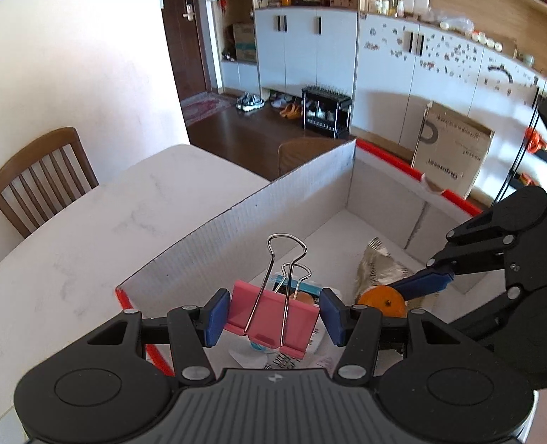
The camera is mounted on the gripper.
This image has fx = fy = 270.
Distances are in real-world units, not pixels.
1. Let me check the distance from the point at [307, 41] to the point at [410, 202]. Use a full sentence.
The distance of the point at [307, 41] from the point at [410, 202] is about 198 cm.
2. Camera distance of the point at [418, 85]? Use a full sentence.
The z-distance from the camera to the point at [418, 85] is 132 cm.
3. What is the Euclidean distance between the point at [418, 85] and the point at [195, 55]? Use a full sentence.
Measured in 3D, the distance from the point at [418, 85] to the point at [195, 55] is 234 cm.
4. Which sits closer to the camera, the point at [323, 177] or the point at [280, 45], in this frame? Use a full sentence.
The point at [323, 177] and the point at [280, 45] differ in depth, and the closer of them is the point at [323, 177].
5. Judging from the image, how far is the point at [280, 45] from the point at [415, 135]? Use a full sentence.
The Euclidean distance from the point at [280, 45] to the point at [415, 135] measures 131 cm.
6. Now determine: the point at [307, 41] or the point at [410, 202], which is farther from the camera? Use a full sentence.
Of the pair the point at [307, 41] and the point at [410, 202], the one farther out is the point at [307, 41].
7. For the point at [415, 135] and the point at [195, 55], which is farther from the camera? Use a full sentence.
Of the point at [415, 135] and the point at [195, 55], the one with the larger depth is the point at [195, 55].
